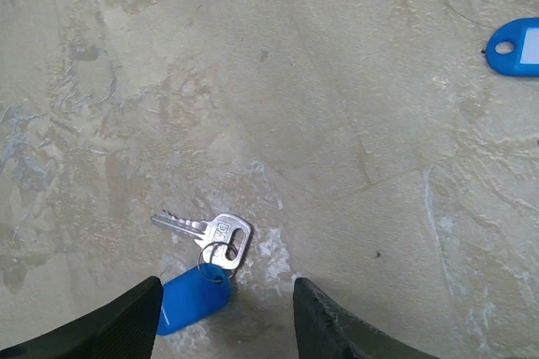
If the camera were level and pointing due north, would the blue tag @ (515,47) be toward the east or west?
East.
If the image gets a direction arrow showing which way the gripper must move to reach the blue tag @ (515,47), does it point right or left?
Right.
